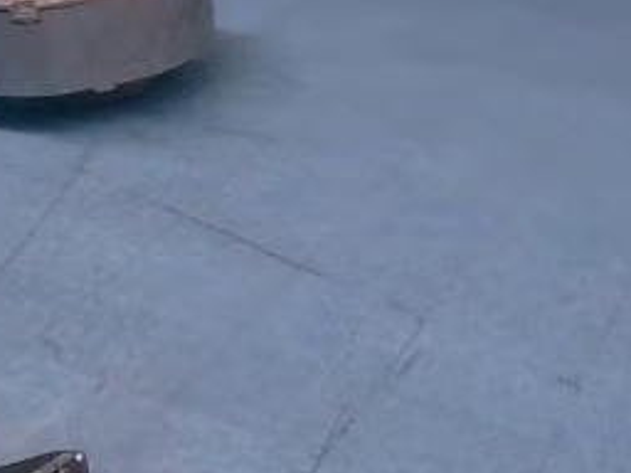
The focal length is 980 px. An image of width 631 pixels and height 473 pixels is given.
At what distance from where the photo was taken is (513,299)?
0.727ft

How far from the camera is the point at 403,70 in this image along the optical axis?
337mm

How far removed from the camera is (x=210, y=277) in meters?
0.230

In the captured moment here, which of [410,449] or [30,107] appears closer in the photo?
[410,449]

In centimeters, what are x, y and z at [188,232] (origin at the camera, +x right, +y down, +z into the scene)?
(-3.2, 0.0, 24.8)

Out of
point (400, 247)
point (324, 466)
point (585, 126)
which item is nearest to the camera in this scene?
point (324, 466)

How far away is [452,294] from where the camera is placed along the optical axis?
8.78 inches

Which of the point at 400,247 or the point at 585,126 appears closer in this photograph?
the point at 400,247

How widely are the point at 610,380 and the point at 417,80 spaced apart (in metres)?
0.156

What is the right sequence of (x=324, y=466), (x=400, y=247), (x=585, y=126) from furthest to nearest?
(x=585, y=126) → (x=400, y=247) → (x=324, y=466)

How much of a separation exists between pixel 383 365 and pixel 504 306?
34 mm

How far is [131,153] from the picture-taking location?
0.936 ft

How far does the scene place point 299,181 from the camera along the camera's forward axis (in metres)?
0.269

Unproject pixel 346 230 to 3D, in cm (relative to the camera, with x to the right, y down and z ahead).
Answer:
(0.8, -0.1, 24.7)

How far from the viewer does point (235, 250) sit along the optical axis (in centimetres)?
24.1

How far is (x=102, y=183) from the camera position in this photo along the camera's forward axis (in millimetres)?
270

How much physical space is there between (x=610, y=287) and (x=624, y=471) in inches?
2.37

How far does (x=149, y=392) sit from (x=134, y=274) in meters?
0.043

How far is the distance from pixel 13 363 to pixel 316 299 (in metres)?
0.068

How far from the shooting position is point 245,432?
18.6 centimetres

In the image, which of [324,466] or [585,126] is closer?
[324,466]

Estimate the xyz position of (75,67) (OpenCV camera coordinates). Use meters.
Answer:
(-0.069, -0.048, 0.292)

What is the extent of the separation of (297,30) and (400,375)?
0.198 metres
